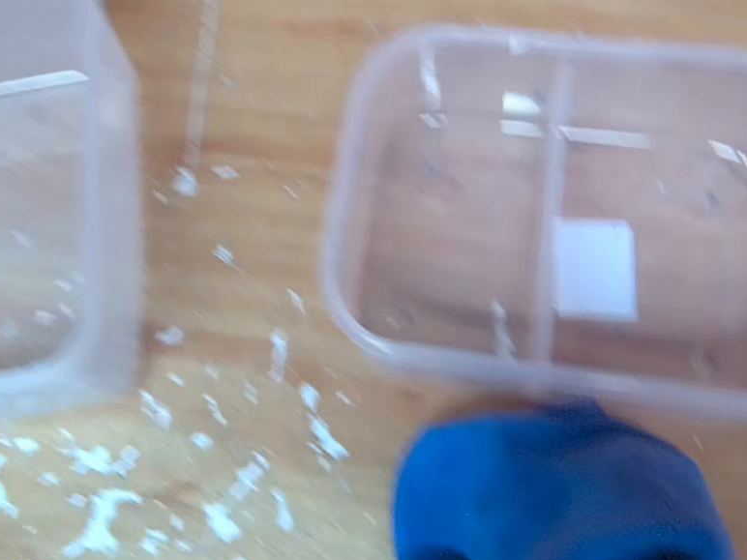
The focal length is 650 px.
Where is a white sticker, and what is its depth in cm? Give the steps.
Pixel: (597, 273)
Edge pixels: (595, 220), (595, 319)
Apparent span = 319 - 220 = 99 px
Real span ≈ 4.6 cm
Distance from the camera = focal length * real span / apparent span = 650 * 4.6 / 99 = 30.2 cm
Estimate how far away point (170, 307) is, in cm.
31.1
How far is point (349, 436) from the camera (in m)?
0.286
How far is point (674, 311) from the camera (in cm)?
29.4
